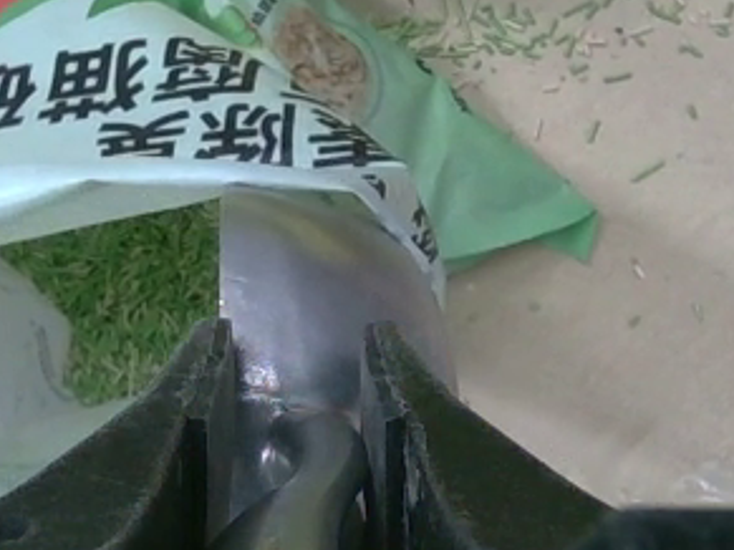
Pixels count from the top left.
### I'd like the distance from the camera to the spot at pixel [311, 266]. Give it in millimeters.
about 153 mm

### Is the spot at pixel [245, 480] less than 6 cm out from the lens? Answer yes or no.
no

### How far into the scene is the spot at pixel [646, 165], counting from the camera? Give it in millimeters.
about 337 mm

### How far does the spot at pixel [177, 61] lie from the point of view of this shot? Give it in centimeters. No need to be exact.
about 27 cm

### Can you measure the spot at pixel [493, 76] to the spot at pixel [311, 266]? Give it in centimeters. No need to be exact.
about 23 cm

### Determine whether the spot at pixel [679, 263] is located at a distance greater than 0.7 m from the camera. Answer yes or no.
no

